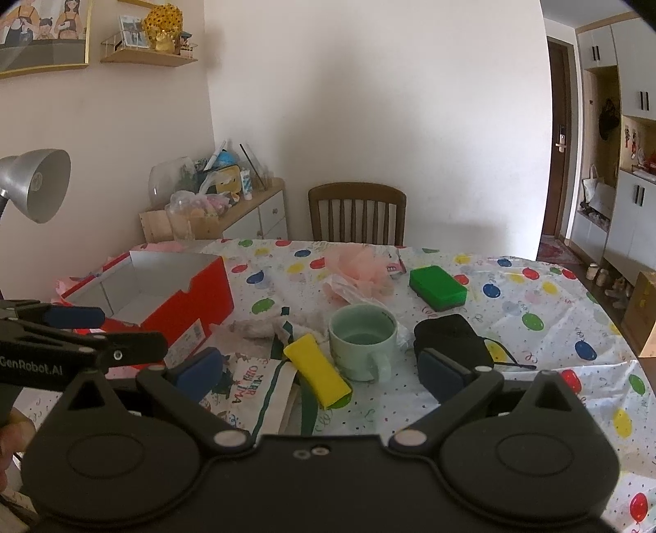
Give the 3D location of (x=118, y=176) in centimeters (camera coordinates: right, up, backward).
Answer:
(-69.2, 35.0, -82.6)

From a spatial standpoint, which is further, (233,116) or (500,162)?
(233,116)

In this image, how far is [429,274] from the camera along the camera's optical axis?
1.842 feet

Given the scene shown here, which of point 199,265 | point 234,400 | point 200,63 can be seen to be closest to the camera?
point 234,400

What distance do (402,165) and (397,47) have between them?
1.805ft

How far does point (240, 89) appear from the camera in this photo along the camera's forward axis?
1222 millimetres

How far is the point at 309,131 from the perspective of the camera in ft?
4.184

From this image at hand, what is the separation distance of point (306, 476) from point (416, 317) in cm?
47.8

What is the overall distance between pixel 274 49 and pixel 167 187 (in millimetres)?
817

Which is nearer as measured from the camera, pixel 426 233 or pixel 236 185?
pixel 236 185

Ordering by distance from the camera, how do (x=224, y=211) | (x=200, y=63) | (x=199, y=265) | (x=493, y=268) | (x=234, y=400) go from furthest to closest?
(x=200, y=63) → (x=224, y=211) → (x=493, y=268) → (x=199, y=265) → (x=234, y=400)

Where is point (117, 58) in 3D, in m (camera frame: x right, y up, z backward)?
(-0.677, 0.733, -0.630)

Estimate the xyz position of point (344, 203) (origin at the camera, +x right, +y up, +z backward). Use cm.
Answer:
(10.1, 35.3, -137.8)

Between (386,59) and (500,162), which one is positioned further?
(500,162)

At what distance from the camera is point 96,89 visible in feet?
2.068

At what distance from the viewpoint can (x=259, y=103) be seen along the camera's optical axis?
1.246 metres

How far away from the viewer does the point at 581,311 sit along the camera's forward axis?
0.445 meters

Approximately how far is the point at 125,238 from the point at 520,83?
1.712 meters

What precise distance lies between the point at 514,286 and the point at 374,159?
93.1cm

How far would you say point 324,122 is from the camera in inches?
48.96

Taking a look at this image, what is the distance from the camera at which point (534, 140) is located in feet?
3.375

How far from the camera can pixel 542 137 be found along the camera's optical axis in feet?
3.313

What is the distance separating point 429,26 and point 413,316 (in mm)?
1250
